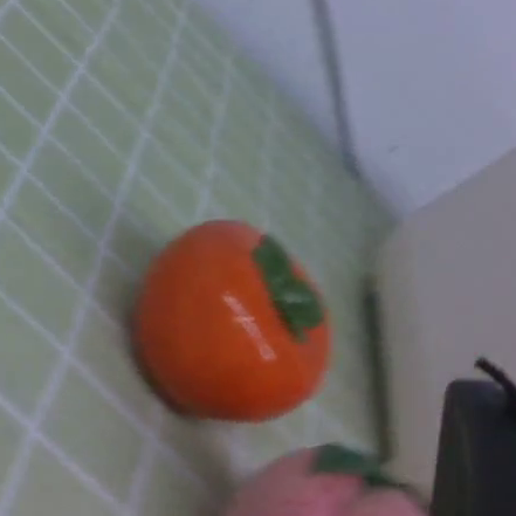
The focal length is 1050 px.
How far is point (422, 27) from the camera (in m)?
0.760
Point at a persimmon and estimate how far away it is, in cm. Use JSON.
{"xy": [226, 318], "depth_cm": 37.5}
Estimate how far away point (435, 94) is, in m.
0.781
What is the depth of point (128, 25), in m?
0.666
